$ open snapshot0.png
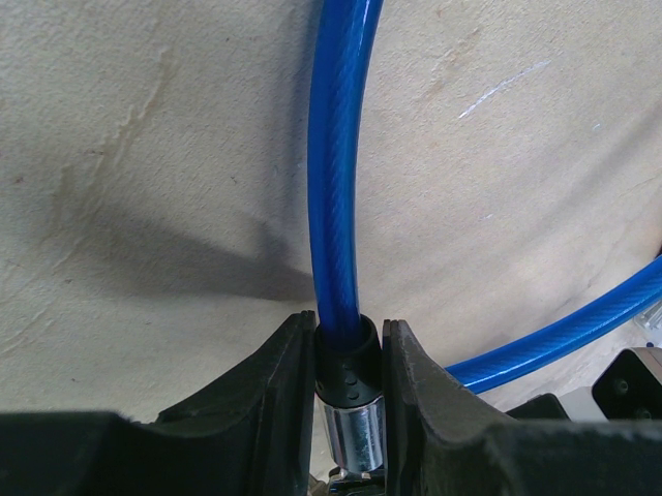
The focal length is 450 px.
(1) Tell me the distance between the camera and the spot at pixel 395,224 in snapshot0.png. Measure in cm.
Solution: 15.7 cm.
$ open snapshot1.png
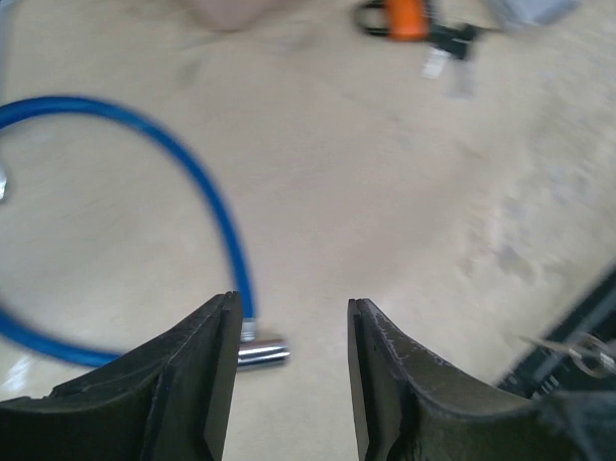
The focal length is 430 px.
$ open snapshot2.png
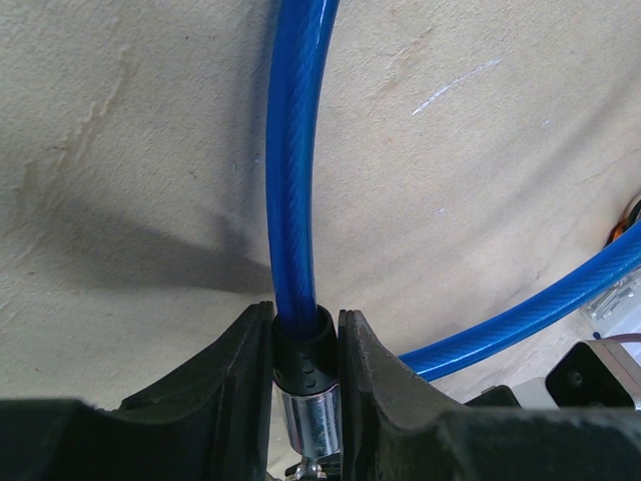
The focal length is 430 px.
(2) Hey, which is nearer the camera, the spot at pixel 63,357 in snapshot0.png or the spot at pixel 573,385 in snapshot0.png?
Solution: The spot at pixel 63,357 in snapshot0.png.
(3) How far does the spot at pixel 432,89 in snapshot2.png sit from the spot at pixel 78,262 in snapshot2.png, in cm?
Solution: 11.6 cm.
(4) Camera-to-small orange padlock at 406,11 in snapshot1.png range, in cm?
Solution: 37.4 cm.
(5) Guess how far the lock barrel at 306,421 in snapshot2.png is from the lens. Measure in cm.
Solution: 14.7 cm.
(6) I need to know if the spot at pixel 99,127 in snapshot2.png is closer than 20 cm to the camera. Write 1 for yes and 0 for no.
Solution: 1
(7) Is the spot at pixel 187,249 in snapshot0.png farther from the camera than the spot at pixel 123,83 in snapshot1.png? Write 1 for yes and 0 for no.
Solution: 0
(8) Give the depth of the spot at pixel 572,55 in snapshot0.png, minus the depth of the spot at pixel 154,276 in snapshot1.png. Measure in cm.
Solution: -17.4 cm.
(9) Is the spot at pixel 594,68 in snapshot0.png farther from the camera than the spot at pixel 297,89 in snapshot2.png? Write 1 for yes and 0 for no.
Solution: 1
